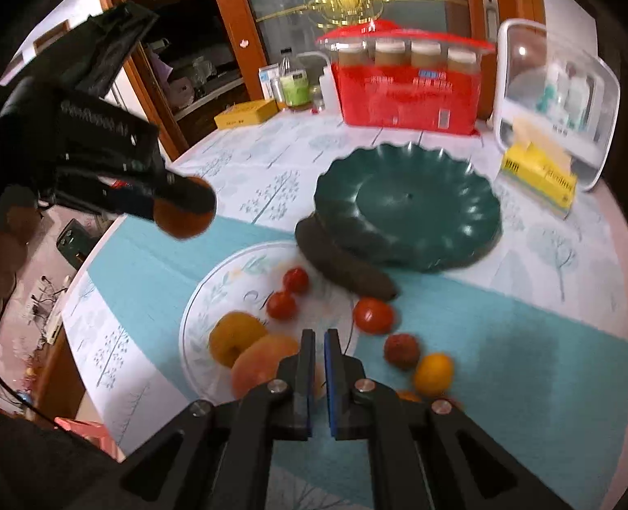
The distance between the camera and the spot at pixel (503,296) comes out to 20.1 centimeters.
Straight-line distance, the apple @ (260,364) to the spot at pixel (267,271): 15.0 centimeters.
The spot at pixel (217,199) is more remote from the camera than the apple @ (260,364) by 26.5 centimeters.
